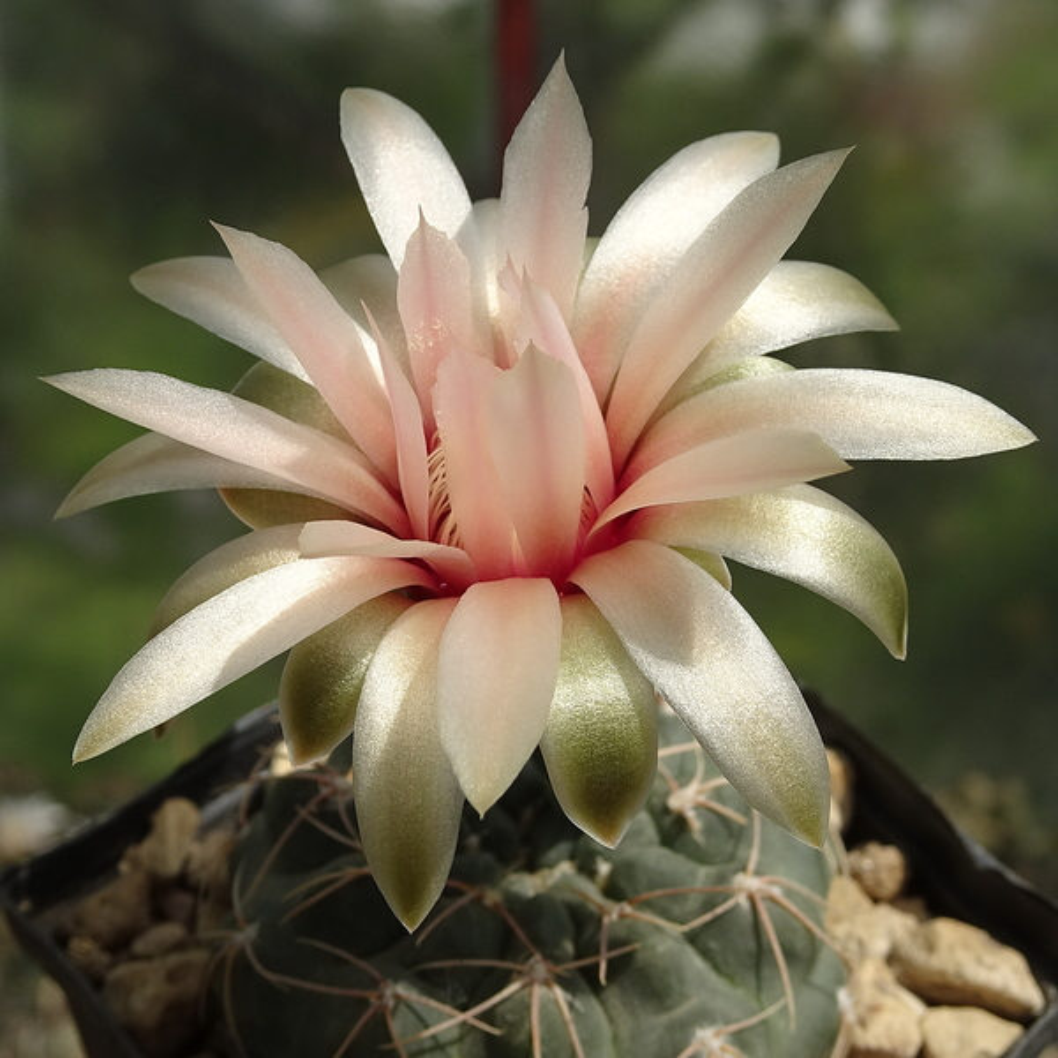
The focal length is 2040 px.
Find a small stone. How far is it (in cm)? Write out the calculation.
Location: (965, 970)
Edges: (896, 944), (1043, 998)
Size in pixels = √((1043 − 896)² + (998 − 944)²) = 157 px
Actual size ≈ 1.2 cm
Depth = focal length × actual size / size in pixels = 2040 × 1.2 / 157 = 15.6 cm
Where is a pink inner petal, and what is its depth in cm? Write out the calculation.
Location: (563, 350)
Edges: (528, 277), (612, 498)
Size in pixels = √((612 − 528)² + (498 − 277)²) = 236 px
Actual size ≈ 1.3 cm
Depth = focal length × actual size / size in pixels = 2040 × 1.3 / 236 = 11.2 cm
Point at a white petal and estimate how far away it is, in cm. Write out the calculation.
Location: (841, 415)
Edges: (662, 418), (1032, 436)
Size in pixels = √((1032 − 662)² + (436 − 418)²) = 370 px
Actual size ≈ 2.1 cm
Depth = focal length × actual size / size in pixels = 2040 × 2.1 / 370 = 11.6 cm
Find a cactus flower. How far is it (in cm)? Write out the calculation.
Location: (522, 478)
Edges: (85, 725), (953, 387)
Size in pixels = √((953 − 85)² + (725 − 387)²) = 931 px
Actual size ≈ 5.4 cm
Depth = focal length × actual size / size in pixels = 2040 × 5.4 / 931 = 11.8 cm
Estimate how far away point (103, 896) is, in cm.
15.9
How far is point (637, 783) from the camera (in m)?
0.11
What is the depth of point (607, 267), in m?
0.13
